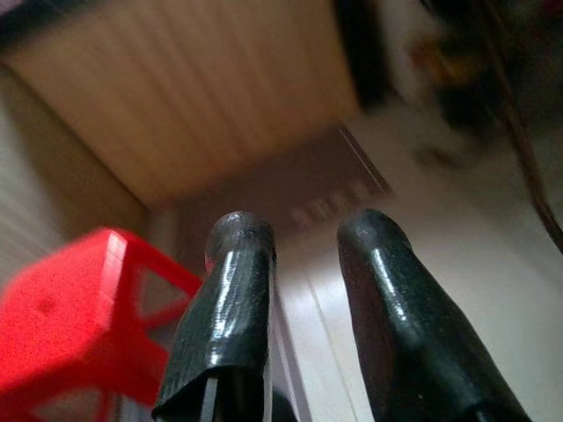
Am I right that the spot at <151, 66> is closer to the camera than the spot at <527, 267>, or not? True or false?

false

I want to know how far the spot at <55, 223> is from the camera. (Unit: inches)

39.6 inches

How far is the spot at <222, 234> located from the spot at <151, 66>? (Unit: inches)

45.4 inches

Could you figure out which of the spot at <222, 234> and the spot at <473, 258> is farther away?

the spot at <473, 258>

